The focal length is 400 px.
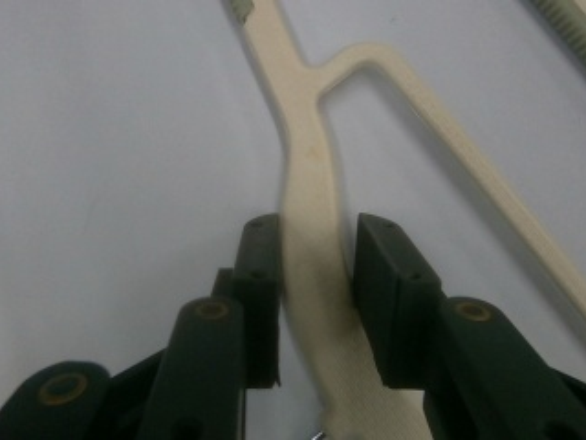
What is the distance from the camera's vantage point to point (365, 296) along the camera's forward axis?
8.4cm

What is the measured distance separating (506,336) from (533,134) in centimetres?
7.7

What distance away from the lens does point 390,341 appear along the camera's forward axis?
0.07 meters

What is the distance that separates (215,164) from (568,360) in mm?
101

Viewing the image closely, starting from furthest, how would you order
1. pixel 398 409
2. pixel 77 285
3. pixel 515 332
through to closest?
pixel 77 285 → pixel 398 409 → pixel 515 332

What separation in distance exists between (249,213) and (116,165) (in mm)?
41

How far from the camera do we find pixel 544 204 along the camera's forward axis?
114 mm

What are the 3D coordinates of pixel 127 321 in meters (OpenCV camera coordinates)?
(-0.046, 0.028, 0.109)

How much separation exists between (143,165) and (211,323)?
0.07m

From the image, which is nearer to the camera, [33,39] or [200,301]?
[200,301]

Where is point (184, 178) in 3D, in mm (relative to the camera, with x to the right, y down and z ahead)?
(-31, -12, 113)

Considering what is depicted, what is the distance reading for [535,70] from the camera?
0.12 metres

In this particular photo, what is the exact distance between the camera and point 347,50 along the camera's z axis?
0.12m

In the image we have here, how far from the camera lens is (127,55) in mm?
116

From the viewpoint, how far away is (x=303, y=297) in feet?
0.30

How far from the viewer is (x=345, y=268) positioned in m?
0.09

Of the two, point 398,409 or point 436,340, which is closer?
point 436,340

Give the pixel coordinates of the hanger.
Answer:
(310,156)
